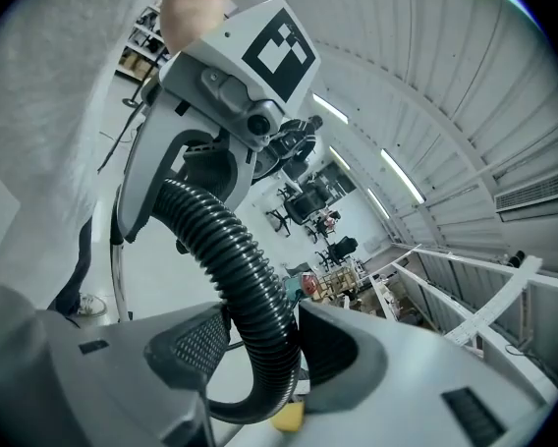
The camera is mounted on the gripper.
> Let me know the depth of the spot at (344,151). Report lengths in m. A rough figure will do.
~5.2 m
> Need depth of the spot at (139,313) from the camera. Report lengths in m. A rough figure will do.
~0.6 m
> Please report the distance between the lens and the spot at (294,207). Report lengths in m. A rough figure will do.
~3.0 m
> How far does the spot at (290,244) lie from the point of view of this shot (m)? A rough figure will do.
~3.0 m
